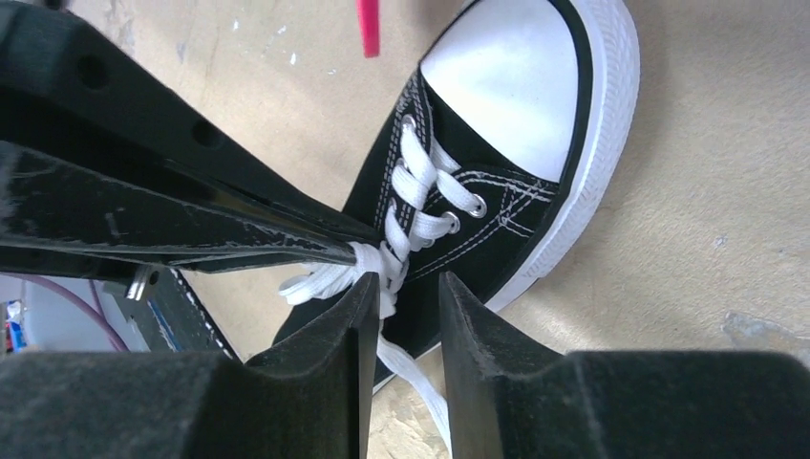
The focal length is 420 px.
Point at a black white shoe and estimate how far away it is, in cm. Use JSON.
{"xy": [481, 184], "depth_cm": 15.1}
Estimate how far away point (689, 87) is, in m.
0.138
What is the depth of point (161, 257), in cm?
14.9
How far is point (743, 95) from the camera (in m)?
0.130
